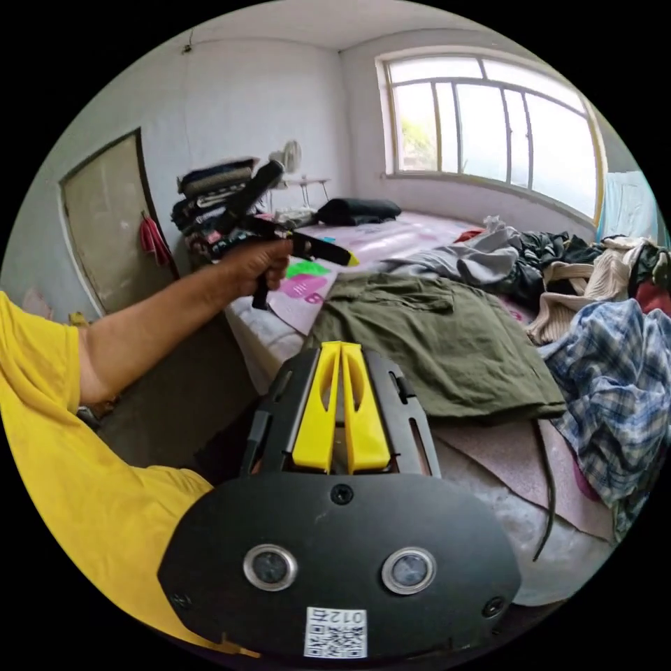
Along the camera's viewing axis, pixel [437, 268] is 59.3cm out.
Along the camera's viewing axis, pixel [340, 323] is 36.0cm out.
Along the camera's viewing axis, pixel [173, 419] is 114.6cm out.
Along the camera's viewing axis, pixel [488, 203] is 153.9cm out.
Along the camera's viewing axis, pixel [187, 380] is 141.2cm out.
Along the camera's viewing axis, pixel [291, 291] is 57.7cm out.
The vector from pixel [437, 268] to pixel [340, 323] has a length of 47.0cm.
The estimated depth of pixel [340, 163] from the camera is 229.2cm.
